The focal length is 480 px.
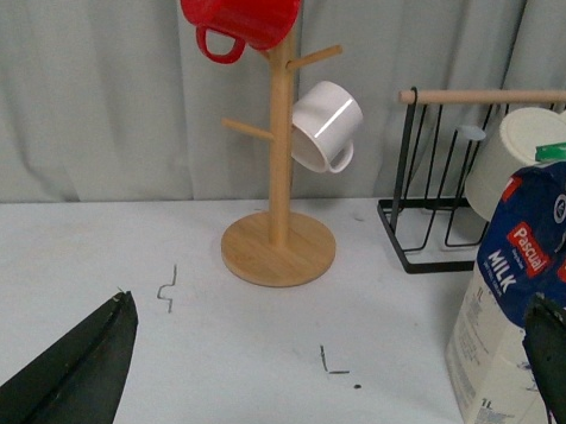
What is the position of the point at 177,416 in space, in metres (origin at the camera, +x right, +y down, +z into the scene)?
(-0.079, 0.154, 0.360)

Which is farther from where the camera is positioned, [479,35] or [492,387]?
[479,35]

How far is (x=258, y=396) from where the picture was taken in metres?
0.38

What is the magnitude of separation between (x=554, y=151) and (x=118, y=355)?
27.7 centimetres

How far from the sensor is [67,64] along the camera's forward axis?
1.543ft

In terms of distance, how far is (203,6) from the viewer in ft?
1.10

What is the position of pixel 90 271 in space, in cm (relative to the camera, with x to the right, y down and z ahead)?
(-20.1, 6.2, 49.5)

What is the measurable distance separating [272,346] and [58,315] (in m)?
0.20

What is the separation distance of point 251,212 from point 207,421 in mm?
284

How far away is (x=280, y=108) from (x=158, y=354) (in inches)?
9.45

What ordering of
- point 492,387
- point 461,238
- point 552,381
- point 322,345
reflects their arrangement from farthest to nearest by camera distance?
point 461,238
point 322,345
point 492,387
point 552,381

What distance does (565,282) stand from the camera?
0.26 metres

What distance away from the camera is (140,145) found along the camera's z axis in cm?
54.5

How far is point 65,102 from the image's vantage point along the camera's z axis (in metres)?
0.50

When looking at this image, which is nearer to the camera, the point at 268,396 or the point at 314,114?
the point at 268,396

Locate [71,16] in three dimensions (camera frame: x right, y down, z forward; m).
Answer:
(-0.202, -0.188, 0.444)

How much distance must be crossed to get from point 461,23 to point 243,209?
1.068 feet

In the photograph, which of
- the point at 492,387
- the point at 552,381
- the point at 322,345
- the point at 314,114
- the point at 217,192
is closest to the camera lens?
the point at 552,381

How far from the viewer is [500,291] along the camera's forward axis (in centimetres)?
31.2

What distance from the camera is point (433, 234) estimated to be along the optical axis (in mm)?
559

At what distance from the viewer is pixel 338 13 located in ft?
1.51

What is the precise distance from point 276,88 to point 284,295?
0.20m

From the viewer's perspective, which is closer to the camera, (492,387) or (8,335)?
(492,387)
